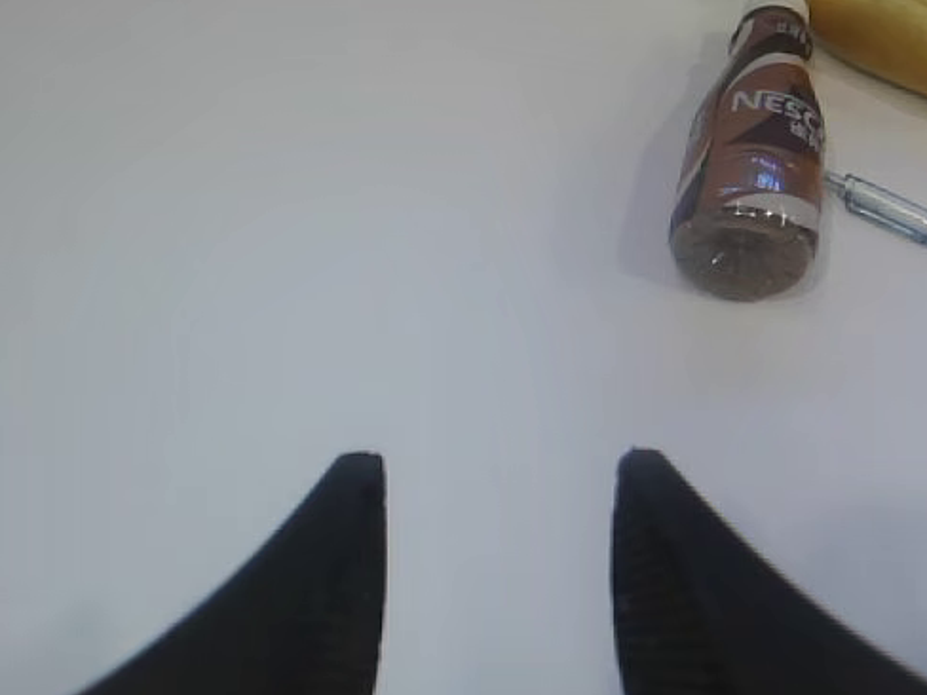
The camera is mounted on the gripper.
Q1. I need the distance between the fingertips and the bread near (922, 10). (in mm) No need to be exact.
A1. 395 mm.

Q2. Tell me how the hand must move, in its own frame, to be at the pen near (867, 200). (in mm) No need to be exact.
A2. 167 mm to the right, 48 mm down, 302 mm forward.

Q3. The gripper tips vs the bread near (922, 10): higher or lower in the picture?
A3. Lower.

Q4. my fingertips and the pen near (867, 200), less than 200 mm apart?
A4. No.

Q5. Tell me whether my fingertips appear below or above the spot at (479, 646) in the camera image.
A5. Above.

